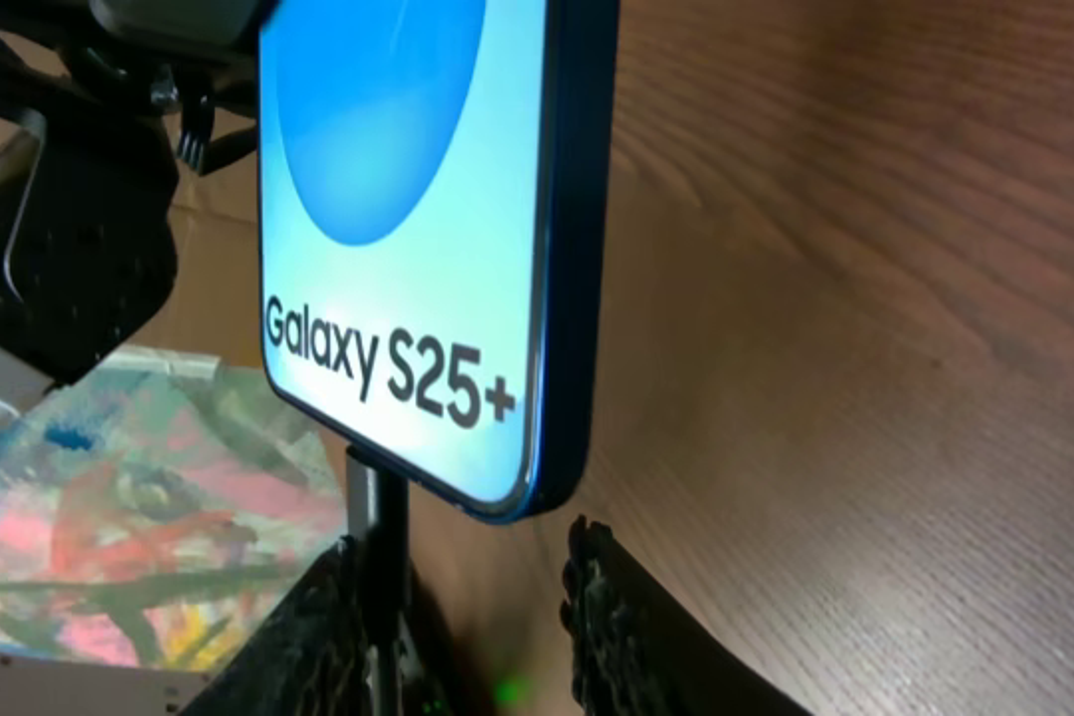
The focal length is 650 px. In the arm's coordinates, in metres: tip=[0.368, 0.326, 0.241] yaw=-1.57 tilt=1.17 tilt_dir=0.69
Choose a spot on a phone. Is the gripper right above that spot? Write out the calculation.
Phone: pixel (438, 98)
Where the gripper would land: (1035, 598)
Offset right in the picture ≈ 0.037 m (measured parallel to the ground, though from here the point appears left of the landing spot)
Offset up in the picture ≈ 0.050 m
Picture right, in the arm's axes = (cos(yaw), sin(yaw)) = (cos(-1.57), sin(-1.57)) = (0.001, -1.000)
Picture up, in the arm's axes = (-sin(yaw), cos(yaw)) = (1.000, 0.001)
Move = offset right · picture right + offset up · picture up = 0.037 · (0.001, -1.000) + 0.050 · (1.000, 0.001) = (0.050, -0.037) m
Goal = tip + move = (0.368, 0.326) + (0.050, -0.037) = (0.418, 0.289) m
Length of the move = √(0.050² + (-0.037)²) = 0.062 m
Lined up (within 0.02 m)? 0.062 ≥ 0.02, so no
